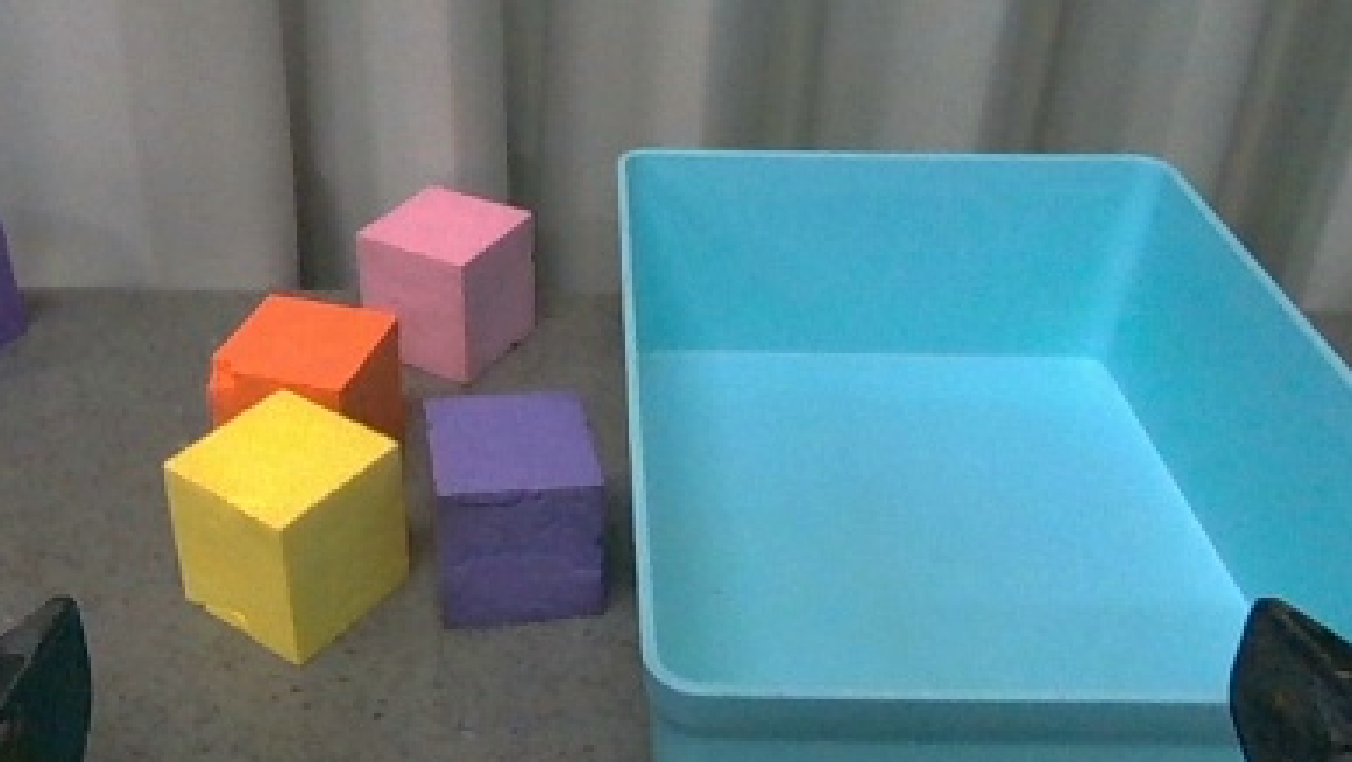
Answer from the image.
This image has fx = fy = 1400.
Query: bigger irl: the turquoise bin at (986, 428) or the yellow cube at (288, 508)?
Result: the turquoise bin
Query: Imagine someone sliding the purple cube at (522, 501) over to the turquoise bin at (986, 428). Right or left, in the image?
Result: right
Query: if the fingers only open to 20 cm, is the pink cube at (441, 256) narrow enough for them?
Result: yes
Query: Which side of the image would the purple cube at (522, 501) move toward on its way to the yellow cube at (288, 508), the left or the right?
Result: left
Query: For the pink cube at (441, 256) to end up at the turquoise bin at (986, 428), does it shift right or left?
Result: right
